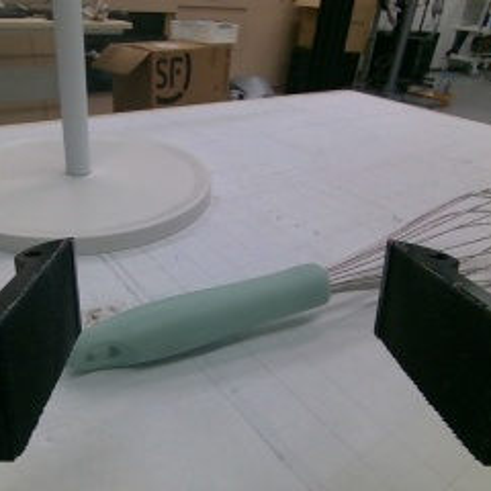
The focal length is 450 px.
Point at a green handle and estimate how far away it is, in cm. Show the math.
Pixel: (174, 324)
Edges: (191, 292), (203, 344)
Span in pixels = √((203 - 191)² + (344 - 292)²) = 53 px
Physical span ≈ 2.4 cm
Depth = focal length · physical span / span in pixels = 450 · 2.4 / 53 = 20.4 cm
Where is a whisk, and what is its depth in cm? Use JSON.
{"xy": [483, 228], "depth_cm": 33.6}
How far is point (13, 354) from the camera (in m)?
0.07
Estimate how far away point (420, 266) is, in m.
0.09
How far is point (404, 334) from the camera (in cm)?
9.7
